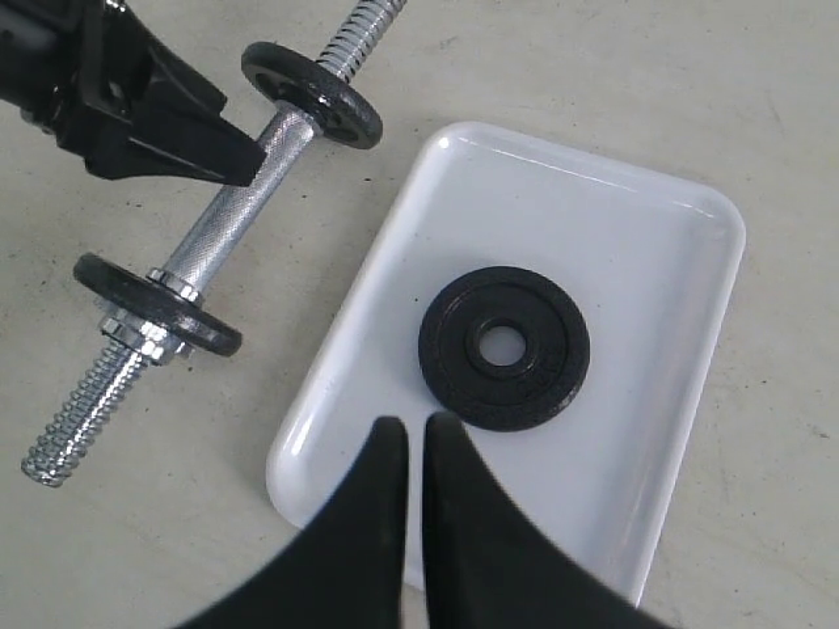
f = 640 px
[request] Determine the physical width of the black plate.
A) 9.3 cm
B) 4.6 cm
[reply] A)
[request] Estimate the camera's range to the white tray.
A) 84.2 cm
B) 39.3 cm
[reply] B)
